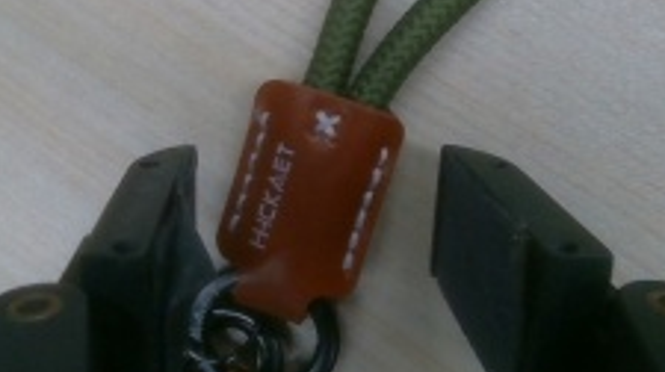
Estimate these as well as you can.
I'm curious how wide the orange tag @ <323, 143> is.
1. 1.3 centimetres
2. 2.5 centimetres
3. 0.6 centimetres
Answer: 2. 2.5 centimetres
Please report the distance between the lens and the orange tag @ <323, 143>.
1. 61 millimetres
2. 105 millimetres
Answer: 2. 105 millimetres
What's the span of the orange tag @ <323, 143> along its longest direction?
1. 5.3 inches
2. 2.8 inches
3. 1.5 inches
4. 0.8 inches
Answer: 3. 1.5 inches
